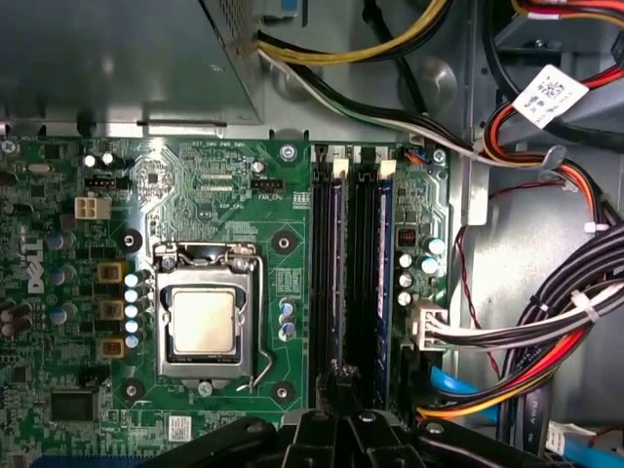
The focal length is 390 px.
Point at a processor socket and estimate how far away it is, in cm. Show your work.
Location: (206, 318)
Edge pixels: (202, 289), (202, 354)
Apparent size = 354 − 289 = 65 px
Real size ≈ 3.2 cm
Distance from the camera = focal length × real size / apparent size = 390 × 3.2 / 65 = 19.2 cm
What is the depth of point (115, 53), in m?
0.11
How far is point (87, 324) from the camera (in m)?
0.19
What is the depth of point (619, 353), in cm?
21.5
